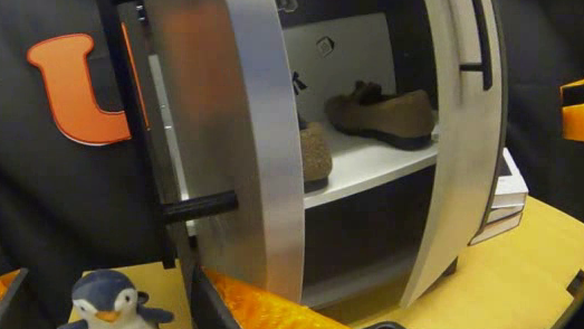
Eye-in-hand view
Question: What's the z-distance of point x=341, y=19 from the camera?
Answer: Roughly 25.7in.

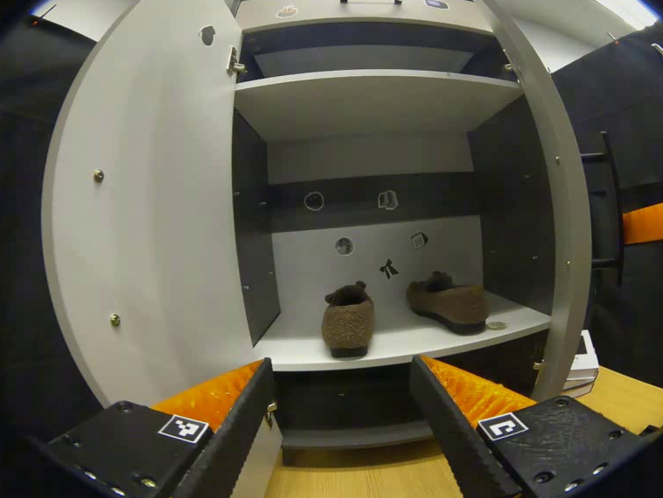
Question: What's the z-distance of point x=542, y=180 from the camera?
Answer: Roughly 14.4in.

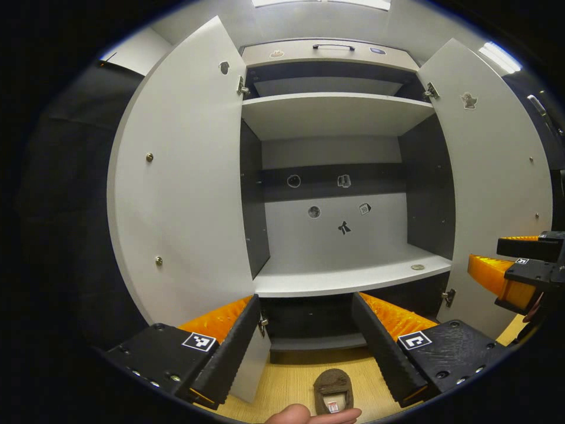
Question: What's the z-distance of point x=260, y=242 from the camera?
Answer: Roughly 19.3in.

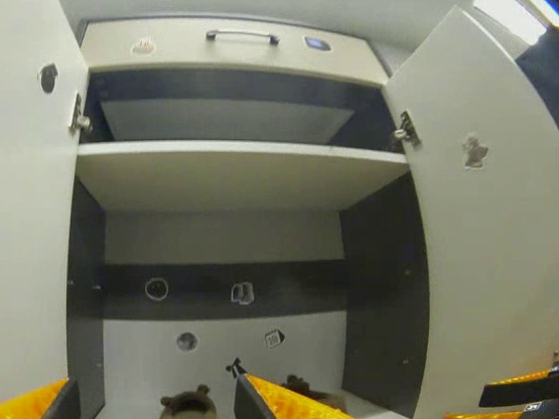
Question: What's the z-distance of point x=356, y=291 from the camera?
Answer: Roughly 25.1in.

